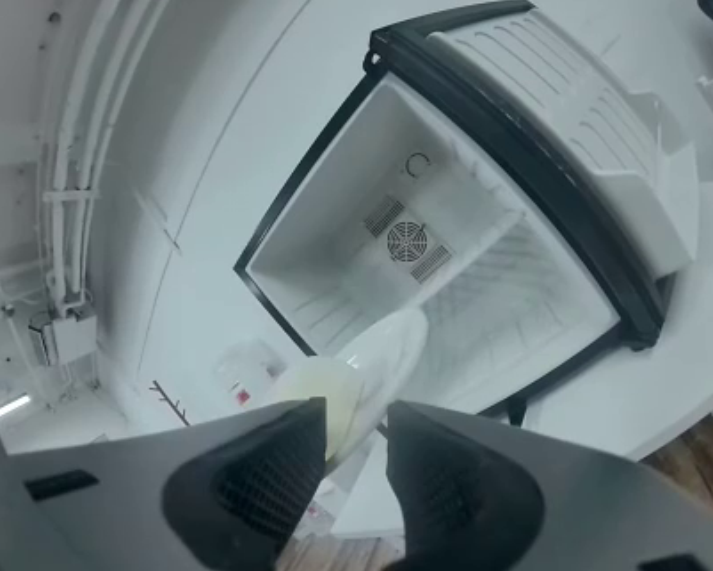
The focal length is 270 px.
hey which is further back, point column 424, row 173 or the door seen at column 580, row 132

point column 424, row 173

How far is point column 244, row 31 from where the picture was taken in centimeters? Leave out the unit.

93.5

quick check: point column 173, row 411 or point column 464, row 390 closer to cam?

point column 464, row 390

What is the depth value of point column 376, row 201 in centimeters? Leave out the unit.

52.8

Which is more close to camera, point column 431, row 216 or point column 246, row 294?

point column 431, row 216

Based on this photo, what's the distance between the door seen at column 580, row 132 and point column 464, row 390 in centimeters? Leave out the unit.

40.4

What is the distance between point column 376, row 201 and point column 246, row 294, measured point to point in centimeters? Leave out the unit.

108.0

